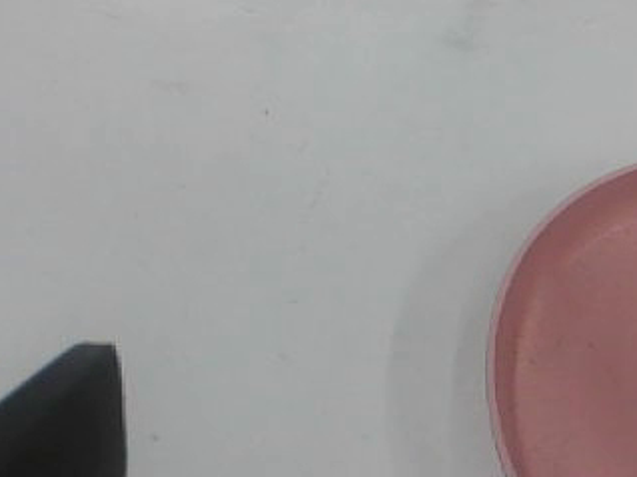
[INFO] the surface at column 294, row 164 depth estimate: 17.3 in
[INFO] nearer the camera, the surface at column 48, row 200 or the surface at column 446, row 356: the surface at column 446, row 356
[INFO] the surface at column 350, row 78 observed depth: 18.5 in
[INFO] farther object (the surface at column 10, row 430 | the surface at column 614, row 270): the surface at column 614, row 270
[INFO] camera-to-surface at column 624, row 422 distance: 13.5 in
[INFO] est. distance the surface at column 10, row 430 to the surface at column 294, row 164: 13.6 in
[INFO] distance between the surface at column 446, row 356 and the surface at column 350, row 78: 6.1 in
